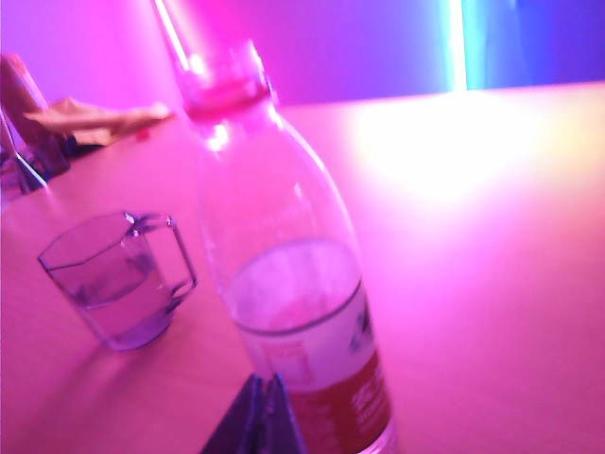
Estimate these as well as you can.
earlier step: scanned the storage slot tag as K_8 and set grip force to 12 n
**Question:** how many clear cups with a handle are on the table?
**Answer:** there's one clear cup with a handle.

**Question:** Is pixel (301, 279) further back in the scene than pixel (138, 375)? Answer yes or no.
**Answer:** No

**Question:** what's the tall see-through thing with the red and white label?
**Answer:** a plastic bottle

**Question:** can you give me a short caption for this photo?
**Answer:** a bottle and a clear cup with a handle sit on a table under pink and purple light.

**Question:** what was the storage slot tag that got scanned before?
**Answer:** the storage slot tag was K_8.

